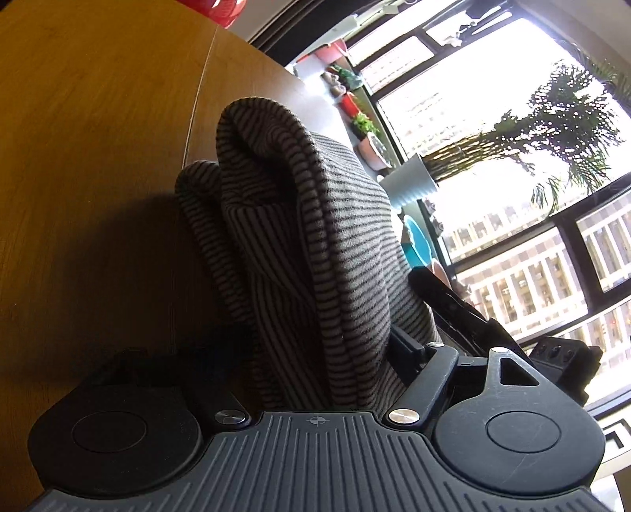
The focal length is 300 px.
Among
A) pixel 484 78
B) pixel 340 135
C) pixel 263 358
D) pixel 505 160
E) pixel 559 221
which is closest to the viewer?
pixel 263 358

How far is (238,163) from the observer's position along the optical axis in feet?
0.394

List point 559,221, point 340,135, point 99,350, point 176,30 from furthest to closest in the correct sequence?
1. point 559,221
2. point 340,135
3. point 176,30
4. point 99,350

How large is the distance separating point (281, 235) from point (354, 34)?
455.4 cm

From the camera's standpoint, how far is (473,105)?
213.8cm

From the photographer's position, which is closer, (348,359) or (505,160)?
(348,359)

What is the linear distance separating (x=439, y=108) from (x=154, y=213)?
294.9 centimetres

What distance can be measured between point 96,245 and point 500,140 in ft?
7.327

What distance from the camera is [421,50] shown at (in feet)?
8.437

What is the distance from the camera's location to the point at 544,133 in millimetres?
1451

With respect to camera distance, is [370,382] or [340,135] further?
[340,135]

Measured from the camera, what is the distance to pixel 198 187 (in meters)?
0.137

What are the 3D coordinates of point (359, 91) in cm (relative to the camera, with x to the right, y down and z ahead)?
(48.7, -188.7, 290.2)

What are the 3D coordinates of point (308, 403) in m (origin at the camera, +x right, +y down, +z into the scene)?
(-0.003, 0.063, 0.120)

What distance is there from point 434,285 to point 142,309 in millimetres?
180

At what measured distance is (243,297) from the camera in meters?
0.137

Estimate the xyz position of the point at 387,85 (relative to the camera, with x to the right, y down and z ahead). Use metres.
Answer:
(0.795, -1.940, 2.808)

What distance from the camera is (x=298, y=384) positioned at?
0.120 metres

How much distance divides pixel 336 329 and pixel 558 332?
2.132 m

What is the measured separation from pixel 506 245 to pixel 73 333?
2.229m

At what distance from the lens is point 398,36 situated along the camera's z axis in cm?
283.9

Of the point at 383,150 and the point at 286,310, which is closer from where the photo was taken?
the point at 286,310

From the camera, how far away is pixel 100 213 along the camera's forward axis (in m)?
0.118
